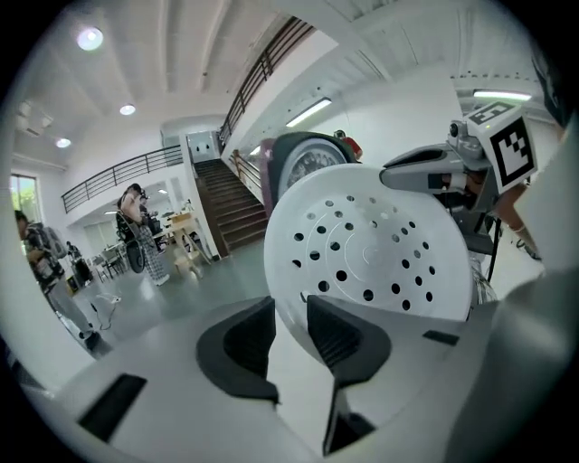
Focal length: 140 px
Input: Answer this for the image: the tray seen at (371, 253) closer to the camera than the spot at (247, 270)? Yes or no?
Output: yes
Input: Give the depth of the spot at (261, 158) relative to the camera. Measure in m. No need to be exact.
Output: approx. 0.17 metres
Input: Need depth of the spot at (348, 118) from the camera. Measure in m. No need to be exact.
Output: approx. 2.07 metres
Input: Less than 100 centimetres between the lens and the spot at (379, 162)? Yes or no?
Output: no
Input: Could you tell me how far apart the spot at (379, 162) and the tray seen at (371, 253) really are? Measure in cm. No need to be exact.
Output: approx. 271 centimetres
